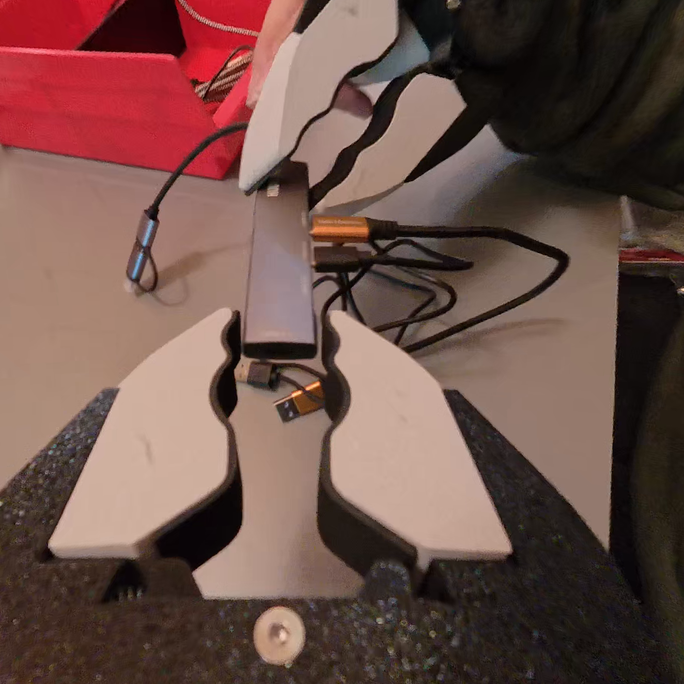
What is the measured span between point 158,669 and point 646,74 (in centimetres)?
32.9

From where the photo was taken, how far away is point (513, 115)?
26.0cm

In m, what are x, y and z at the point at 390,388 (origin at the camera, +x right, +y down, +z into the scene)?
(0.010, 0.010, 0.096)

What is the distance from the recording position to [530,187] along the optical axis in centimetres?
32.6

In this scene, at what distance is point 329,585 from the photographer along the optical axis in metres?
0.20

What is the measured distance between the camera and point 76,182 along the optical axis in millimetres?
351

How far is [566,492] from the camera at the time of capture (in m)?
0.22

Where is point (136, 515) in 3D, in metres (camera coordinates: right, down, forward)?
(-0.033, 0.028, 0.061)

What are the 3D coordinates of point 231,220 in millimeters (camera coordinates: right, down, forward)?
(-91, -96, 322)

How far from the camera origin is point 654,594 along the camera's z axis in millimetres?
227

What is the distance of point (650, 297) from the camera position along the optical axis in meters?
0.31

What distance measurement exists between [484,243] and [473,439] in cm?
24.5

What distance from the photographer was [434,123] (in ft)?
0.61

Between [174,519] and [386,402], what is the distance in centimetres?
4.8

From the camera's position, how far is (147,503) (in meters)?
0.06
